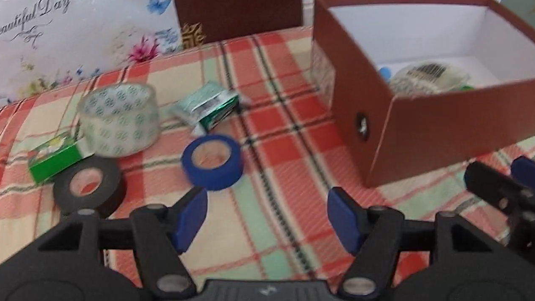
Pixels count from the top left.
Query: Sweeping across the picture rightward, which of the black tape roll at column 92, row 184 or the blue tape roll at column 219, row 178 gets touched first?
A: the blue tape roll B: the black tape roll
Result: B
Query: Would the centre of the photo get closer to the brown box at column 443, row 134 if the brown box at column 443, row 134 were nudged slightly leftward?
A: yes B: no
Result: A
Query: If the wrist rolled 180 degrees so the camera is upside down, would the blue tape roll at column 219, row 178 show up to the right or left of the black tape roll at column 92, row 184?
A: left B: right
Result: A
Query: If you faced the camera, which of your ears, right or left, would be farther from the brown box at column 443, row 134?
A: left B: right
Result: B
